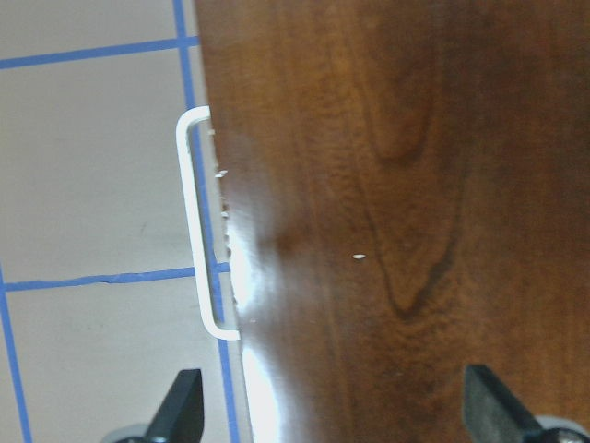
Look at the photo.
Operator: Sideways, where's the white handle at (204, 291) compared to the fingertips? I need it in m.
Robot: left 0.092
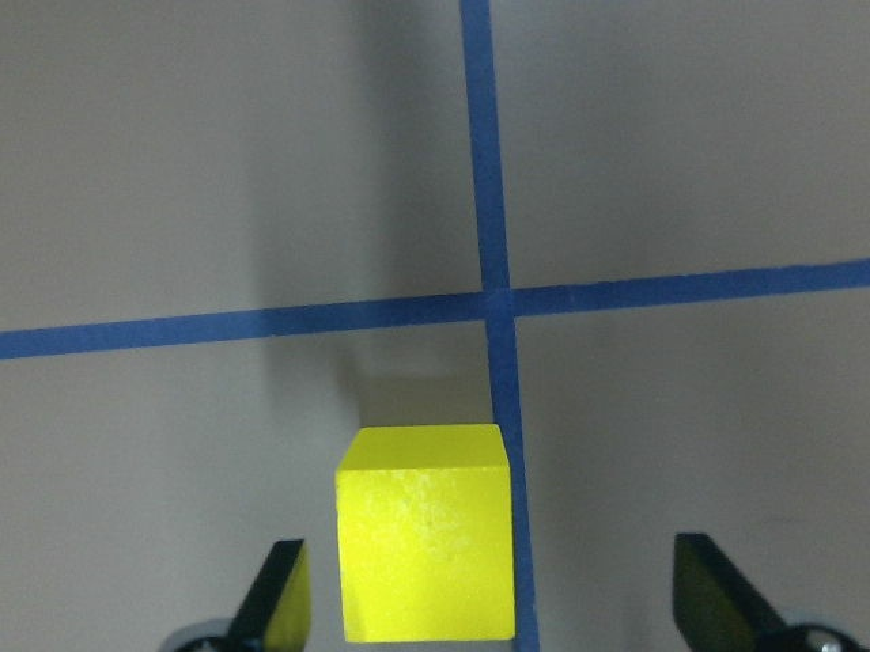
Operator: Sideways, where's the block at (422, 489) compared to the fingertips? I need it in m.
Robot: left 0.017
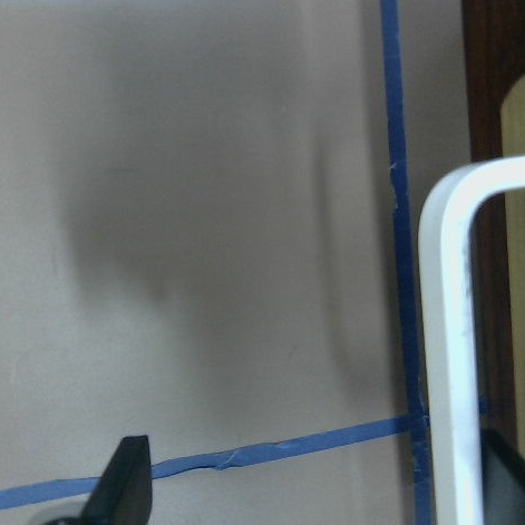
Operator: Sideways, where's the white handle at (454, 201) compared to the fingertips? I need it in m.
Robot: right 0.041
